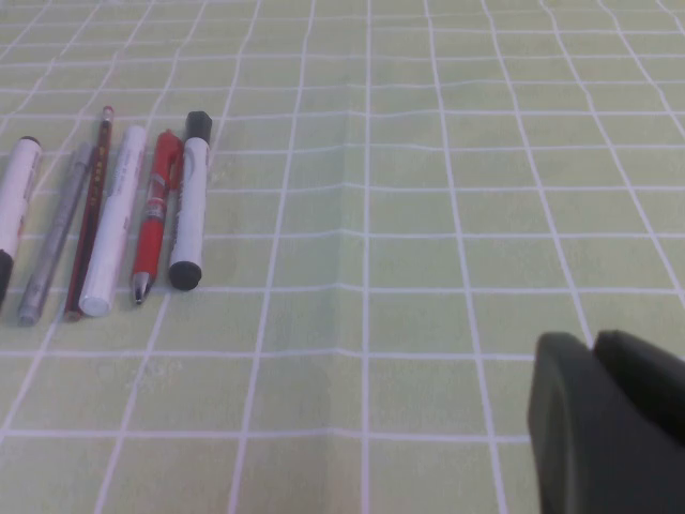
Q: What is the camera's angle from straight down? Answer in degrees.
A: 47°
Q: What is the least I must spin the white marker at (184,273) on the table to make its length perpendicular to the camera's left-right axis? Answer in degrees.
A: 4°
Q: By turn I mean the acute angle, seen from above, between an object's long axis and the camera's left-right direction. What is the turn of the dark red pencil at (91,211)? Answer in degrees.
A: 80°
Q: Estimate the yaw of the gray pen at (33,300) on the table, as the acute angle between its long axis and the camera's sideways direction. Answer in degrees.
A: 84°
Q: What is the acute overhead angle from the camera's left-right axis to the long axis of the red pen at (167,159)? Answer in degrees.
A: 87°
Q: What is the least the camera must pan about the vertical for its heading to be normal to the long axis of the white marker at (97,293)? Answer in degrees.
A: 85°
